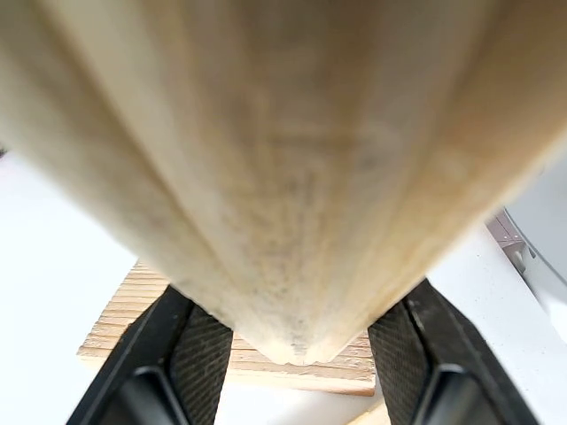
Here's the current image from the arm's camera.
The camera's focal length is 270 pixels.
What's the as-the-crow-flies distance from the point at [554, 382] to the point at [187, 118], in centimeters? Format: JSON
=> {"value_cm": 28.4}
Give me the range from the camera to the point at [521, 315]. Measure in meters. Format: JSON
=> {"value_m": 0.228}
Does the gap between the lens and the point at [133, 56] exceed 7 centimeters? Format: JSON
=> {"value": false}
